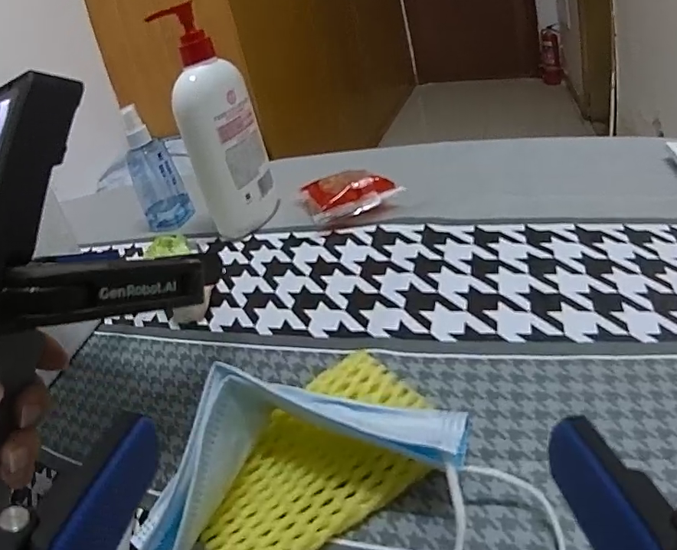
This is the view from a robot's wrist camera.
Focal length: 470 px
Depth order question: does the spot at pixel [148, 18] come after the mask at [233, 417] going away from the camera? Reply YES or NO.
YES
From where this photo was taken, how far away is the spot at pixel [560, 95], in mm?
2818 millimetres
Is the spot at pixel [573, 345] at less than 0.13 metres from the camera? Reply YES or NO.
NO
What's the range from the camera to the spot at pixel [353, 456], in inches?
7 inches
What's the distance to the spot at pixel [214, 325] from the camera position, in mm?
296 millimetres
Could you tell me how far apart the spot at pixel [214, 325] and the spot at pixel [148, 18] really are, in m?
0.24 metres
